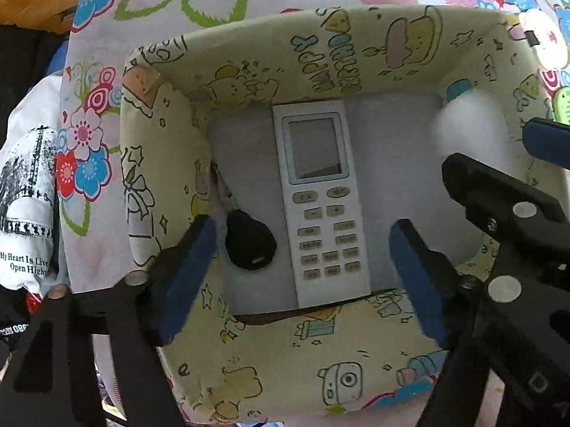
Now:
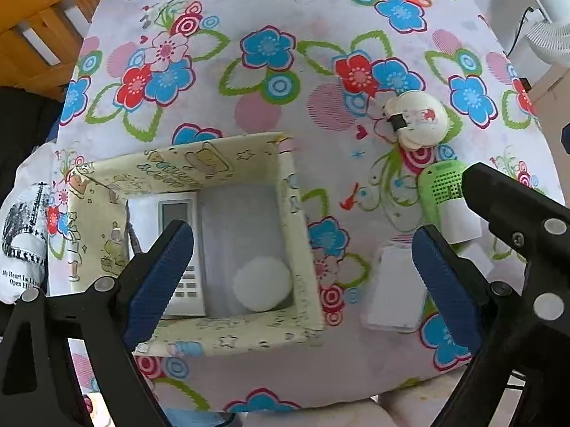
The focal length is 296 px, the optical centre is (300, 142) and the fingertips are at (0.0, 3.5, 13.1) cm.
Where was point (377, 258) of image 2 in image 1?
[564, 184]
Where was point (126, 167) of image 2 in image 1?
[266, 42]
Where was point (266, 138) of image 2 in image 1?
[496, 18]
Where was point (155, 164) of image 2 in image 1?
[330, 36]
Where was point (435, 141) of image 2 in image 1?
[560, 65]
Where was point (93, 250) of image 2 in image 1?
[171, 211]
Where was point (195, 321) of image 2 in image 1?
[368, 303]
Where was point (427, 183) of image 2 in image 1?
[562, 108]
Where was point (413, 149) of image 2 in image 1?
[546, 69]
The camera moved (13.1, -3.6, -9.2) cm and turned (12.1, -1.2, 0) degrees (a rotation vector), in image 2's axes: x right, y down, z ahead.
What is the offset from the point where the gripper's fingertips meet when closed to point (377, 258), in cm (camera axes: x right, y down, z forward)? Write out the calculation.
Same point in image 1: (564, 184)
Lens distortion: too large to triangulate
Depth by eye ≈ 25.4 cm
Right of the camera ≈ 7.2 cm
Down from the camera ≈ 10.8 cm
From the fingertips = (right, down, depth) − fingertips = (7.2, 10.8, 25.4) − (0.0, 3.5, 13.1) = (7.2, 7.3, 12.3) cm
Would closing now pinch that exact spot? no
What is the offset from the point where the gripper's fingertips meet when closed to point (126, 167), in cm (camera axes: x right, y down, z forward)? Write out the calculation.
Same point in image 1: (266, 42)
Lens distortion: too large to triangulate
Depth by eye ≈ 21.3 cm
Right of the camera ≈ -14.3 cm
Down from the camera ≈ 2.1 cm
From the fingertips = (right, down, depth) − fingertips = (-14.3, 2.1, 21.3) − (0.0, 3.5, 13.1) = (-14.3, -1.4, 8.2) cm
Would closing now pinch that exact spot? no
